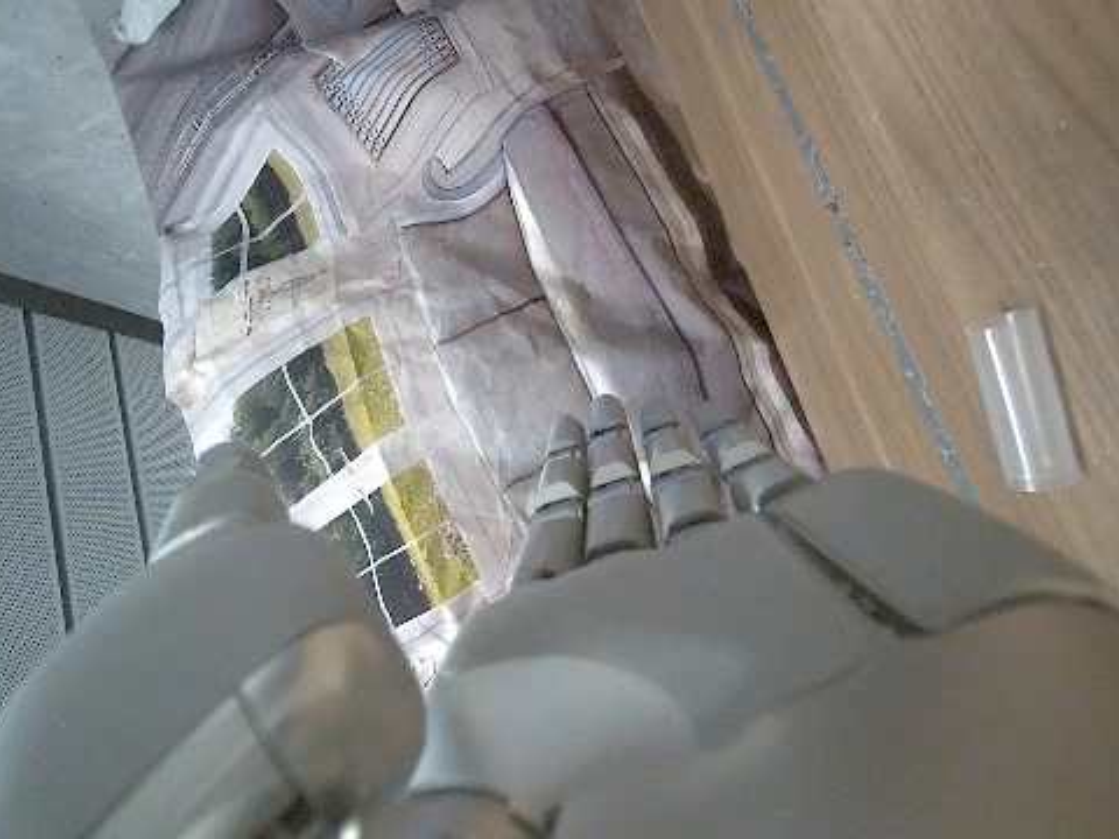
Prompt: How long is the small translucent pale tube from one end to the other? (in centimeters) Just the number.
Response: 6.6

Prompt: Depth reading at the small translucent pale tube? (in centimeters) Just the number.
Response: 19.7

